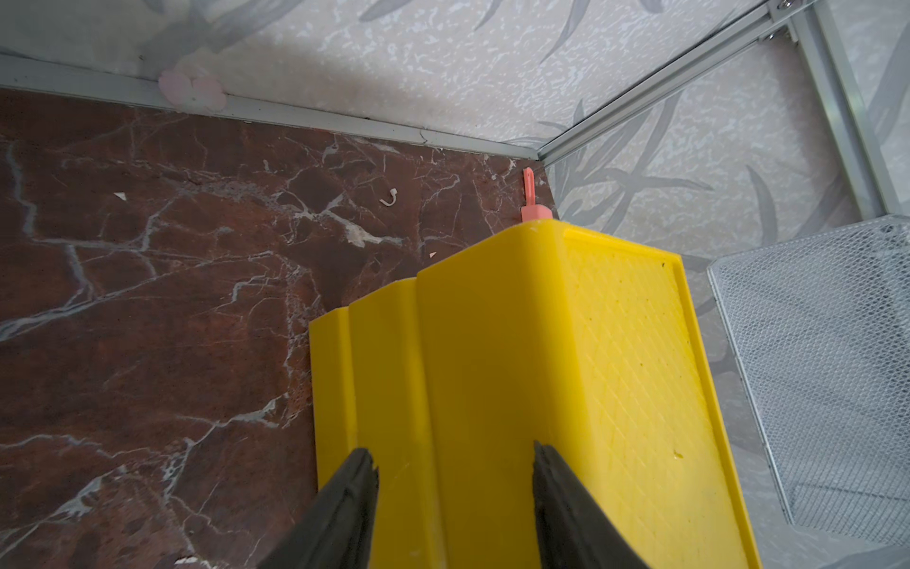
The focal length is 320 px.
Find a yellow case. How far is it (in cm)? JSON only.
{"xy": [538, 338], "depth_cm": 10.2}
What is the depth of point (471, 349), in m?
0.124
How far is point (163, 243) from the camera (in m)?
0.216
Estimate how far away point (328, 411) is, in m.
0.226
